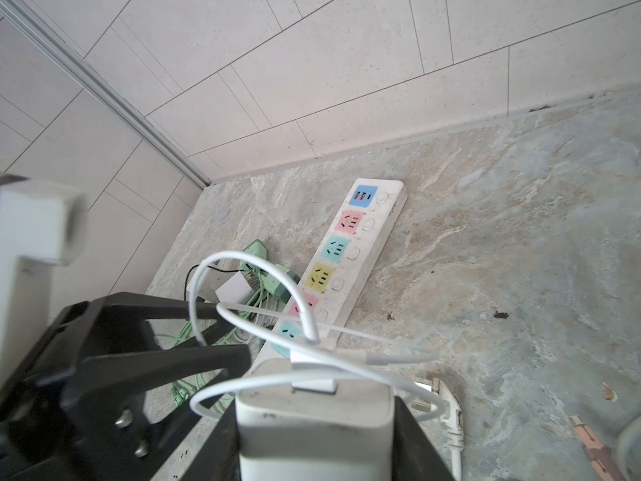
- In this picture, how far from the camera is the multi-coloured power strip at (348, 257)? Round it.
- 34 centimetres
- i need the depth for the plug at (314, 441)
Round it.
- 7 centimetres
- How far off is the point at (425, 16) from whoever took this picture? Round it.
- 35 centimetres
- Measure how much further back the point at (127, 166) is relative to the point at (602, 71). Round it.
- 34 centimetres
